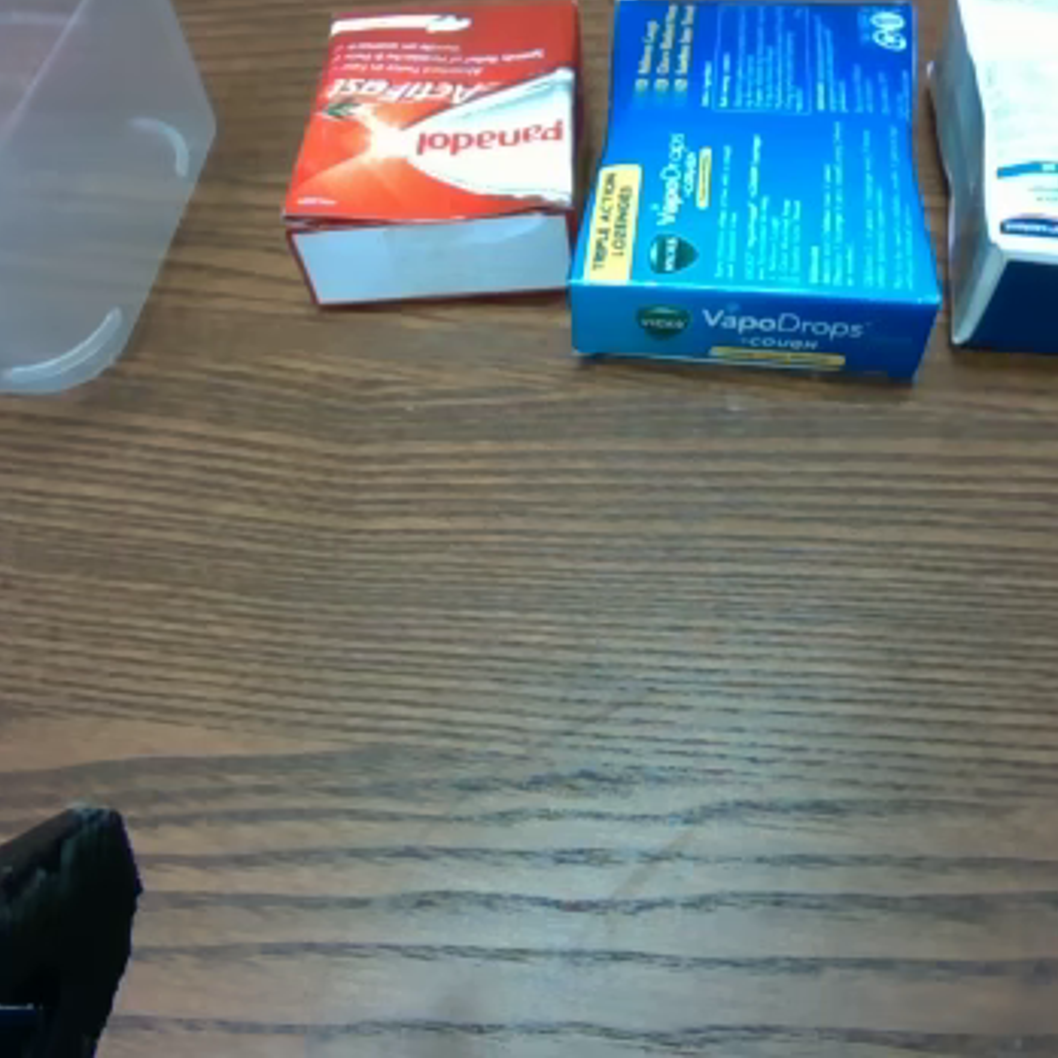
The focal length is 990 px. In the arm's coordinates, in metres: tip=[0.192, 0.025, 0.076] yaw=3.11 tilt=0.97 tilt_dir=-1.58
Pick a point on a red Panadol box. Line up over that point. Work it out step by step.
Red Panadol box: pixel (430, 193)
Where the gripper would land: (605, 970)
Error right in the image ≈ -0.041 m
Error up in the image ≈ 0.168 m
Image right, in the arm's axes = (cos(yaw), sin(yaw)) = (cos(3.11), sin(3.11)) = (-1.000, 0.032)
Image up, in the arm's axes = (-sin(yaw), cos(yaw)) = (-0.032, -1.000)
Move = error right × image right + error up × image up = -0.041 × (-1.000, 0.032) + 0.168 × (-0.032, -1.000) = (0.036, -0.169) m
Goal = tip + move = (0.192, 0.025) + (0.036, -0.169) = (0.228, -0.144) m
Distance to move = √(0.036² + (-0.169)²) = 0.173 m
Lined up already (within 0.02 m)? 0.173 ≥ 0.02, so no
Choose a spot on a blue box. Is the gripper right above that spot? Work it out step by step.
Blue box: pixel (755, 253)
Where the gripper would land: (605, 970)
Error right in the image ≈ 0.034 m
Error up in the image ≈ 0.142 m
Image right, in the arm's axes = (cos(yaw), sin(yaw)) = (cos(3.11), sin(3.11)) = (-1.000, 0.032)
Image up, in the arm's axes = (-sin(yaw), cos(yaw)) = (-0.032, -1.000)
Move = error right × image right + error up × image up = 0.034 × (-1.000, 0.032) + 0.142 × (-0.032, -1.000) = (-0.039, -0.141) m
Goal = tip + move = (0.192, 0.025) + (-0.039, -0.141) = (0.153, -0.116) m
Distance to move = √((-0.039)² + (-0.141)²) = 0.146 m
Lined up (within 0.02 m)? 0.146 ≥ 0.02, so no
